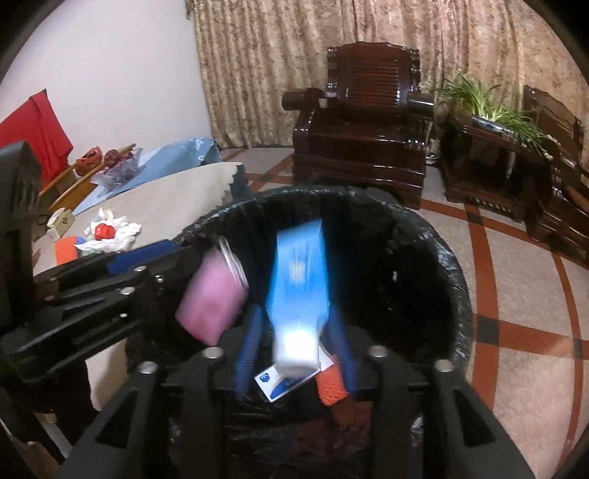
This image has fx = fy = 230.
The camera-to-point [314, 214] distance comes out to 0.308 m.
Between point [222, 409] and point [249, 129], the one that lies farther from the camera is point [249, 129].
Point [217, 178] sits 0.509 m from the camera.
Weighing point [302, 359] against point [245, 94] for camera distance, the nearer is point [302, 359].
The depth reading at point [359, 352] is 0.081 m.
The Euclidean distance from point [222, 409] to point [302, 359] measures 0.048 m.
